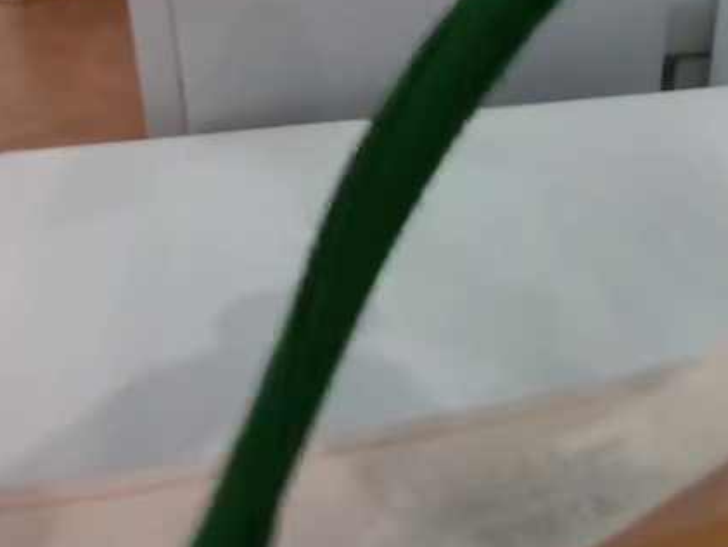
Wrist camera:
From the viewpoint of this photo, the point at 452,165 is 26.5 in away.
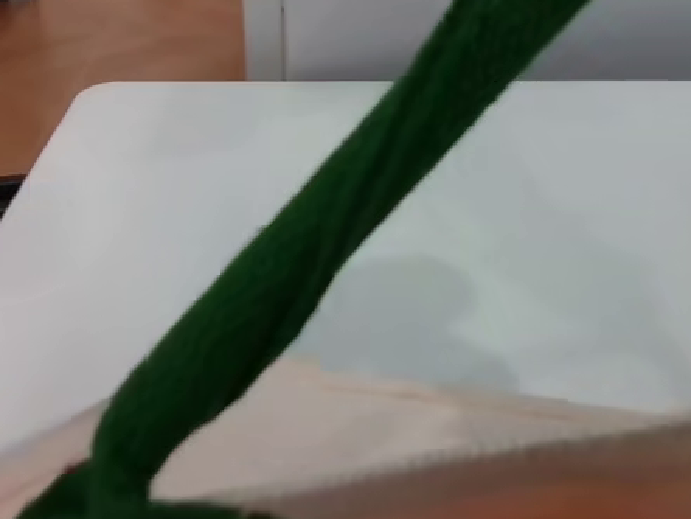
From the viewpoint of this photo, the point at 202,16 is 97.6 in away.
